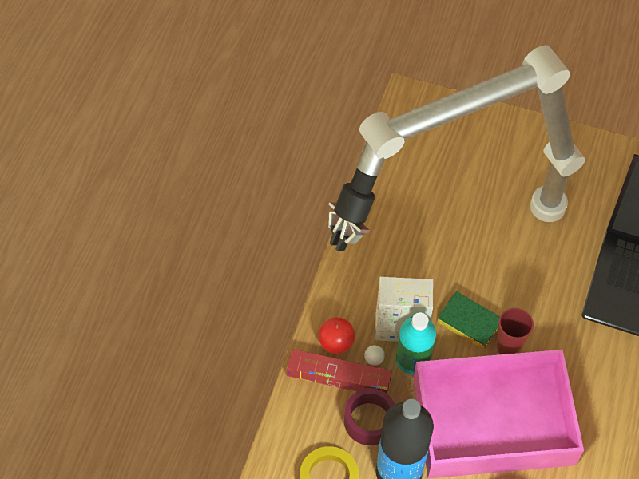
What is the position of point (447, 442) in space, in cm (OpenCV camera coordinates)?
(24.5, 38.8, 247.0)

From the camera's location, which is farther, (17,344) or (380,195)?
(17,344)

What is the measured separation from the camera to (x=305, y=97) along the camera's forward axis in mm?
3912

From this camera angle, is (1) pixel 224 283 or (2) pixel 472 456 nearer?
(2) pixel 472 456

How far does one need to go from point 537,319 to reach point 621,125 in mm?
1442

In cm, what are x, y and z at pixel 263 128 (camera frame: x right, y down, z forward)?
(-16.5, -33.2, 385.4)

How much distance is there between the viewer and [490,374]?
8.335 ft

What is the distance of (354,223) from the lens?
2333 mm

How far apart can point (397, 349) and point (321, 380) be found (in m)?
0.160

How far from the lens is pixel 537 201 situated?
2708mm

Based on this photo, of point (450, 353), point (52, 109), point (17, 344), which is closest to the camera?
point (450, 353)

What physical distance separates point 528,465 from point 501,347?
242 mm

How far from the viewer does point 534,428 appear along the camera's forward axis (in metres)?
2.487

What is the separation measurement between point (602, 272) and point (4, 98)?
2.029 metres

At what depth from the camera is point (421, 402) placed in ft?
8.023

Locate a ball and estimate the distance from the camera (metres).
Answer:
(374, 355), 2.521 metres

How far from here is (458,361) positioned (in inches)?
97.40

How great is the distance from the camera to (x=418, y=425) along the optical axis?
7.213 feet
